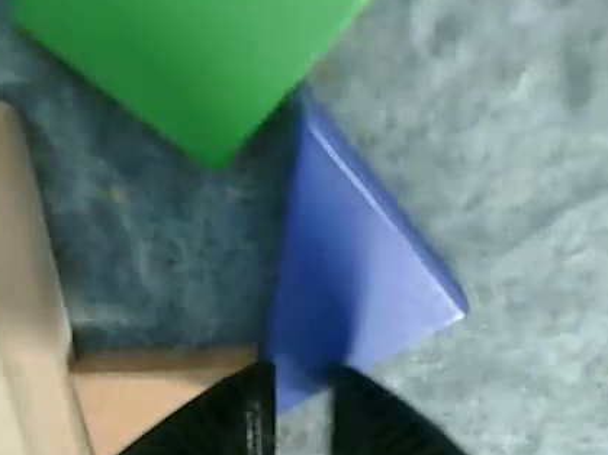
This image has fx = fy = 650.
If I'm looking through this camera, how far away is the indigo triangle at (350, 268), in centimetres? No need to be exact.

Roughly 11 centimetres.

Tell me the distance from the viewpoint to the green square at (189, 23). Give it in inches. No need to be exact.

Roughly 3 inches.

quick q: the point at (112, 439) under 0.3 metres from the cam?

Yep.

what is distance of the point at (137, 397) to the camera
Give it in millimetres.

Roughly 121 millimetres.

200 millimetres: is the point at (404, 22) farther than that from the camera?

Nope.

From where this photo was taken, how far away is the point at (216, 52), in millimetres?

Roughly 91 millimetres.

